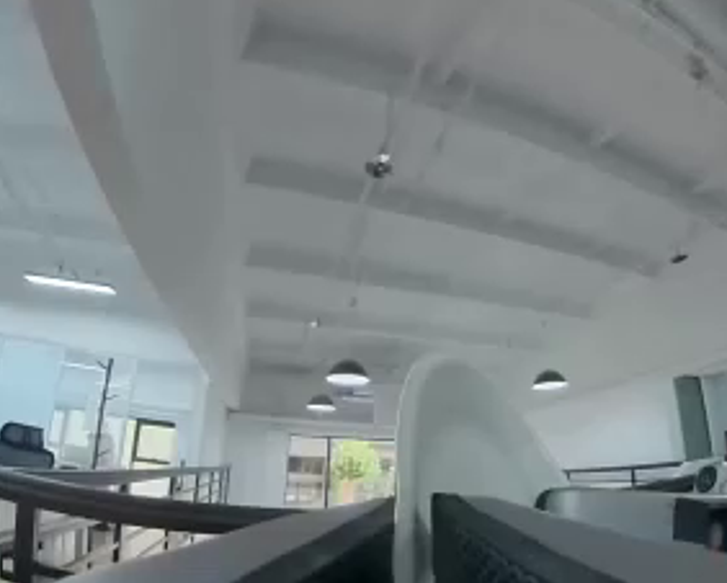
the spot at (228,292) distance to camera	4958 millimetres
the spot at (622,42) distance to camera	2137 millimetres
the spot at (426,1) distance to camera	2212 millimetres
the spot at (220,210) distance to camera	3554 millimetres
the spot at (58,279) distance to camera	4418 millimetres
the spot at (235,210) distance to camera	4365 millimetres
